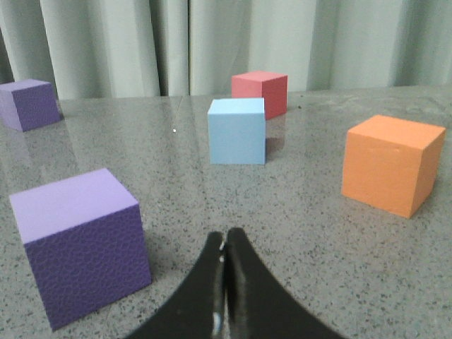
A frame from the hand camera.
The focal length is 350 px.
Suppose a light puff of air blows the purple textured cube at (81, 244) slightly toward the camera's right. Do the purple textured cube at (81, 244) and the orange cube at (391, 162) end up further apart or closer together?
Closer together.
Suppose a coordinate system puts the purple textured cube at (81, 244) at a higher x than the blue block at (237, 131). Toward which image side, right or left, does x increase?
Left.
With a dark bar growing down from the image's top, would the red cube at (260, 91) stay uncovered longer than the purple textured cube at (81, 244)?
No.
Between the orange cube at (391, 162) and the image centre, which has the smaller pixel x-coordinate, the object or the centre?
The centre.
Making a collage where they overlap and the real depth order is kept, which of the orange cube at (391, 162) or the purple textured cube at (81, 244) goes in front?
The purple textured cube.
If a fog effect that thickens with distance were added to this image, which of the blue block at (237, 131) or the purple textured cube at (81, 244) would stay more clearly visible?
The purple textured cube.
